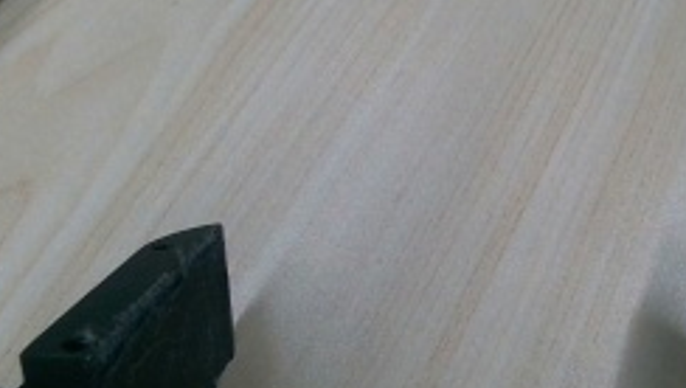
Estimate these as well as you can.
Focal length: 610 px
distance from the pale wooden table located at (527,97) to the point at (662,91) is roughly 3.0 centimeters
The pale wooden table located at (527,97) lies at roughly 12.8 centimeters from the camera.
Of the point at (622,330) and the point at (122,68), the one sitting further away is the point at (122,68).
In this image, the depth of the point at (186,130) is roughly 13.2 centimeters.
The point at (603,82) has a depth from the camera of 12.8 centimeters.
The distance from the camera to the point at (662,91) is 12.5 centimeters.
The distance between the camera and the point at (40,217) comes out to 12.5 centimeters.
